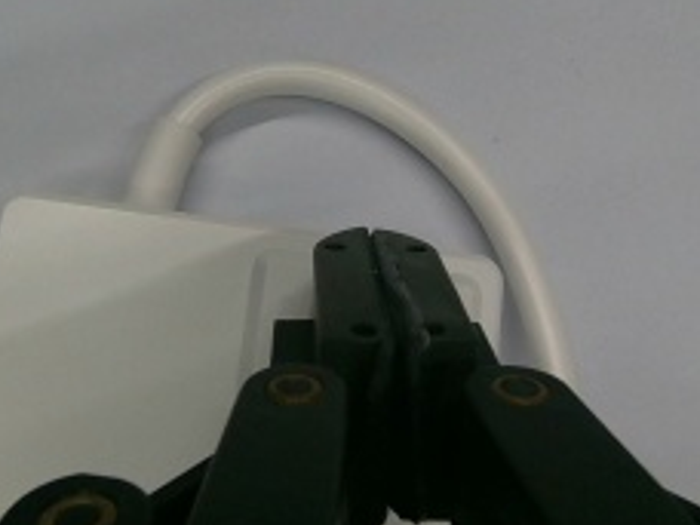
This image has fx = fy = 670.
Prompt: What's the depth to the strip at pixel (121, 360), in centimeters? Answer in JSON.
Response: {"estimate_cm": 10.6}

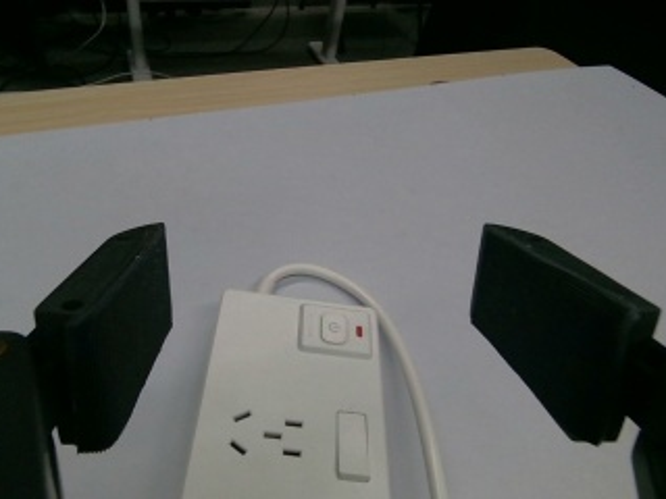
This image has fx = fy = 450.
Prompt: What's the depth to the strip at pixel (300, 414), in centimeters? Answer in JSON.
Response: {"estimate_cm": 20.6}

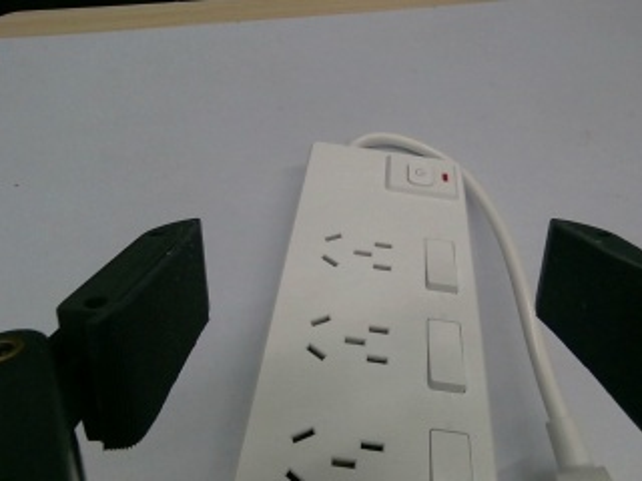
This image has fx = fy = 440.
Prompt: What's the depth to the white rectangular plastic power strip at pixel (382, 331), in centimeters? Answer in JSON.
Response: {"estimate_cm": 17.4}

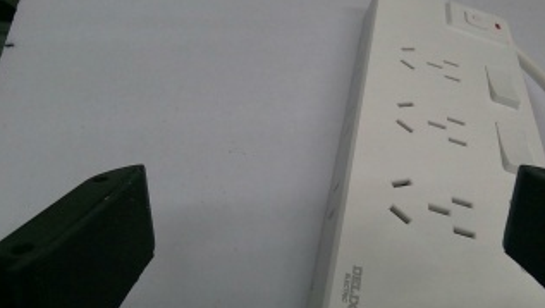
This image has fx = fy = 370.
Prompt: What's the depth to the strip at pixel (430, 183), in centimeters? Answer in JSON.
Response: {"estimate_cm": 13.4}

